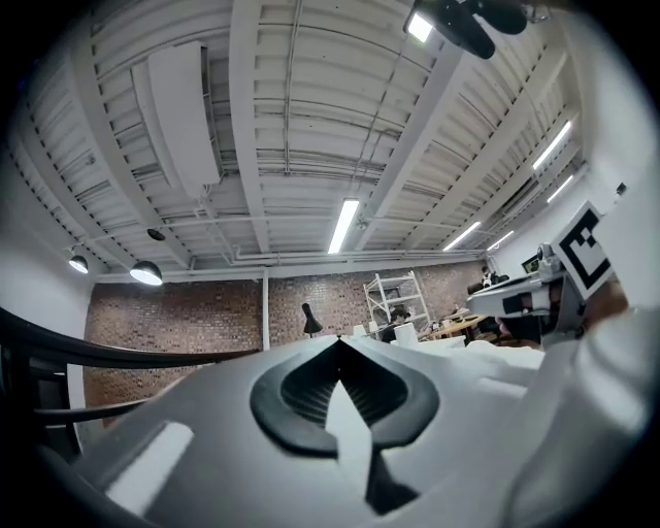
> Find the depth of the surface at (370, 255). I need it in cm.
Approx. 361.4cm
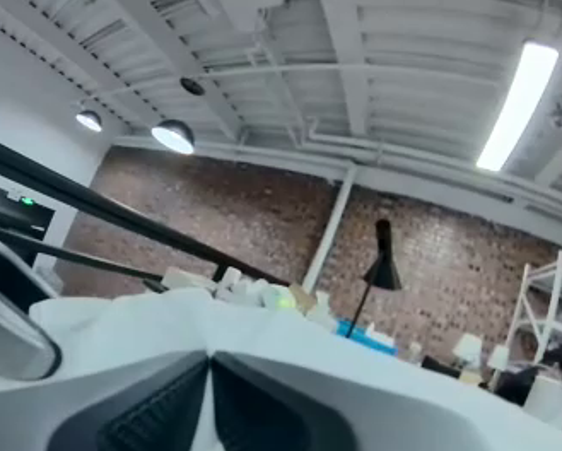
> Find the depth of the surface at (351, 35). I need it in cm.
Approx. 180.0cm
